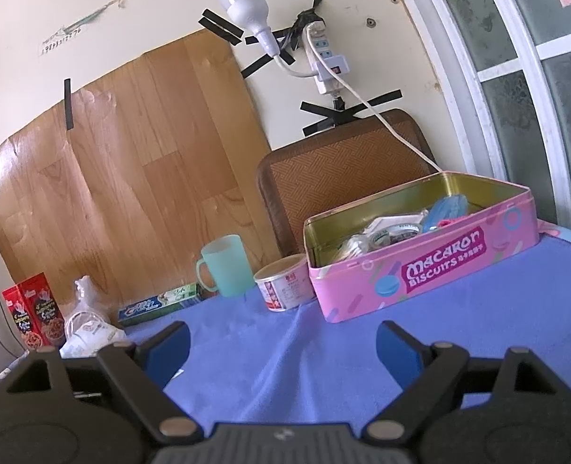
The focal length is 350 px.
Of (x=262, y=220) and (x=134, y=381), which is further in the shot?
(x=262, y=220)

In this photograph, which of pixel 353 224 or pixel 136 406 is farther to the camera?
pixel 353 224

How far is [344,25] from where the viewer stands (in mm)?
675

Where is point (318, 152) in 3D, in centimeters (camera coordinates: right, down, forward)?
(6.7, -16.0, 69.5)

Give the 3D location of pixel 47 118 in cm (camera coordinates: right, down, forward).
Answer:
(-57.3, -28.0, 67.6)

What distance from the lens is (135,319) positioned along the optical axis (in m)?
0.685

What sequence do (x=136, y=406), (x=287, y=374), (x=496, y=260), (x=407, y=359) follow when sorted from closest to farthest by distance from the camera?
(x=136, y=406)
(x=407, y=359)
(x=287, y=374)
(x=496, y=260)

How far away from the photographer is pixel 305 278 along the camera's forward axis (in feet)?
1.614

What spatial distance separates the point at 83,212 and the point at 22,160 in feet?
0.762

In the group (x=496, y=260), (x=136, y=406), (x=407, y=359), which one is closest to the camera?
(x=136, y=406)

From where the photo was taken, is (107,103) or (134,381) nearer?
(134,381)

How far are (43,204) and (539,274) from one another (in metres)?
0.965

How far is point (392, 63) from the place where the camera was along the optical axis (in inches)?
27.33

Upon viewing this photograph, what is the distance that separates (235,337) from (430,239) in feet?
0.922

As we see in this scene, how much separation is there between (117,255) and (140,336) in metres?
0.233

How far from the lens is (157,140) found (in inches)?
27.56

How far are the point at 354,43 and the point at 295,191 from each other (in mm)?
360

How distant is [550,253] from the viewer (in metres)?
0.330

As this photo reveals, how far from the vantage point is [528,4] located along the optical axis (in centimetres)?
34.4

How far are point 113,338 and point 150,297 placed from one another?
25.3 centimetres

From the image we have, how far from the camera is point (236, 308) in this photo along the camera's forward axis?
571 mm

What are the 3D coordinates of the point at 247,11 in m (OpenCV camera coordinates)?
(-0.070, -0.412, 0.560)

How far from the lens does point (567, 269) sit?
0.947 feet
